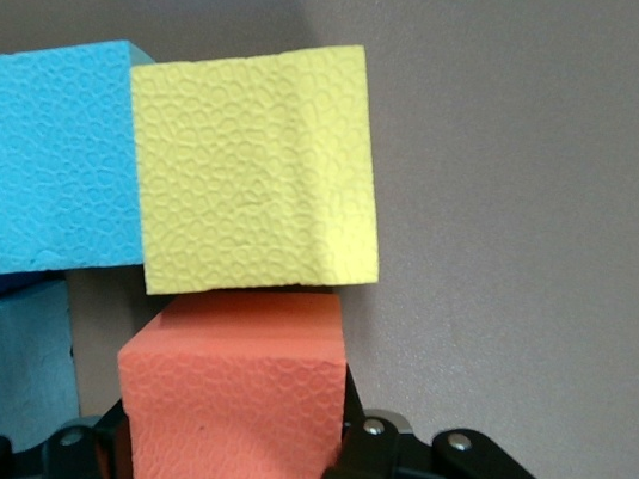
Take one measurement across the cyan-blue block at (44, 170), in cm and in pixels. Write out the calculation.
True span ≈ 5.6 cm
Opposite edges: (36, 52), (52, 269)
Apparent span = √((52 − 36)² + (269 − 52)²) = 218 px
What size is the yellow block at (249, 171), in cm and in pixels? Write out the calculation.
True span ≈ 5.8 cm
Opposite edges: (139, 179), (370, 163)
Apparent span = √((370 − 139)² + (179 − 163)²) = 232 px
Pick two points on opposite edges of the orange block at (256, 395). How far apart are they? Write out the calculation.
True span ≈ 5.6 cm
Opposite edges: (122, 395), (343, 395)
Apparent span = 343 − 122 = 221 px
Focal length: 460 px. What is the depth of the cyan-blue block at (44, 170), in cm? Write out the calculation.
Depth = focal length × true span / apparent span = 460 × 5.6 / 218 = 11.8 cm
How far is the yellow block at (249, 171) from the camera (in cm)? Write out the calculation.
Depth = focal length × true span / apparent span = 460 × 5.8 / 232 = 11.5 cm
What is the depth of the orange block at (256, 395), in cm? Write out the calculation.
Depth = focal length × true span / apparent span = 460 × 5.6 / 221 = 11.7 cm
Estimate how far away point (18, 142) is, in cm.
12.0
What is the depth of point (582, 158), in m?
0.17
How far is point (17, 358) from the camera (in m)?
0.14
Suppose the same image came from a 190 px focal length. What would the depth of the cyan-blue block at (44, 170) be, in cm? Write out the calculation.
Depth = focal length × true span / apparent span = 190 × 5.6 / 218 = 4.9 cm
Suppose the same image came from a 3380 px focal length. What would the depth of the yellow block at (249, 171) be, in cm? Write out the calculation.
Depth = focal length × true span / apparent span = 3380 × 5.8 / 232 = 84.5 cm
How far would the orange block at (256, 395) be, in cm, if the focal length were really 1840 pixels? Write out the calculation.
Depth = focal length × true span / apparent span = 1840 × 5.6 / 221 = 46.6 cm
